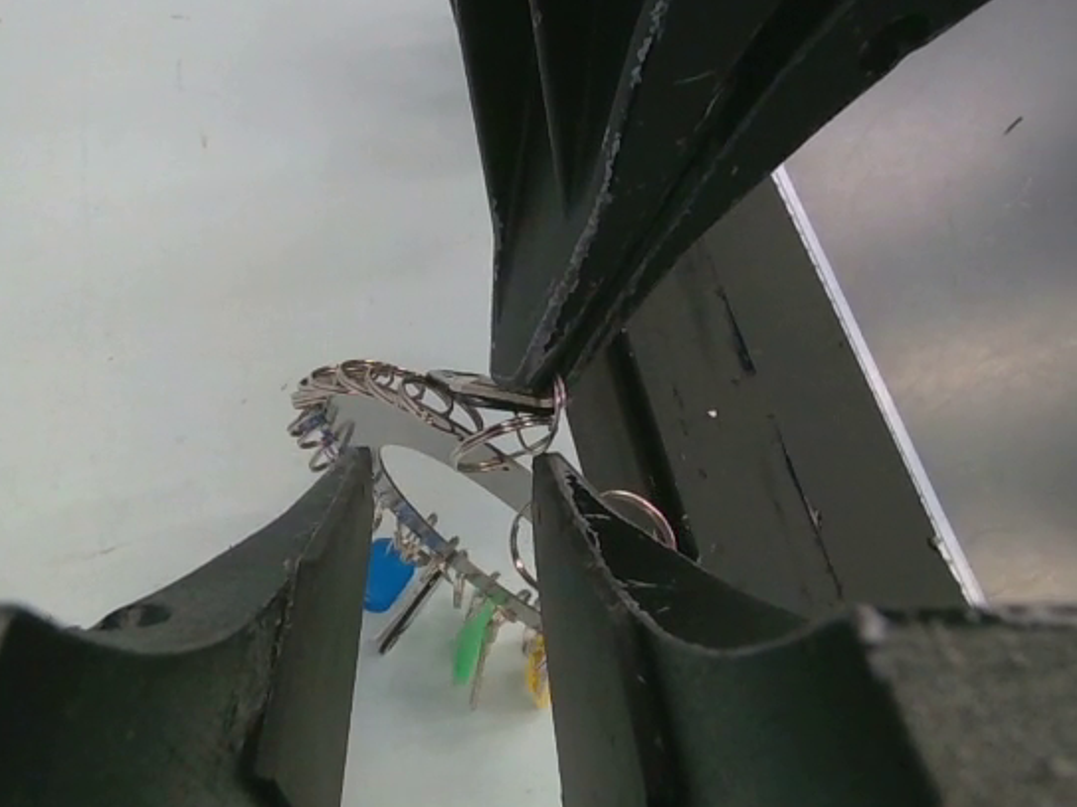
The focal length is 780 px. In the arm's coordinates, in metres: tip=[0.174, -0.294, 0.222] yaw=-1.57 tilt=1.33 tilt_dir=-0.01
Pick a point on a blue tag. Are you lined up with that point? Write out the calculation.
Blue tag: at (389, 576)
Where the gripper would land if it went straight down: (436, 617)
Offset right in the picture ~ -0.021 m
Offset up in the picture ~ 0.017 m
Picture right, in the arm's axes = (cos(yaw), sin(yaw)) = (cos(-1.57), sin(-1.57)) = (0.001, -1.000)
Picture up, in the arm's axes = (-sin(yaw), cos(yaw)) = (1.000, 0.001)
Move = offset right * picture right + offset up * picture up = -0.021 * (0.001, -1.000) + 0.017 * (1.000, 0.001) = (0.017, 0.021) m
Goal = tip + move = (0.174, -0.294) + (0.017, 0.021) = (0.191, -0.273) m
Distance to move = sqrt(0.017**2 + 0.021**2) = 0.027 m
Lined up (within 0.02 m)? 0.027 >= 0.02, so no
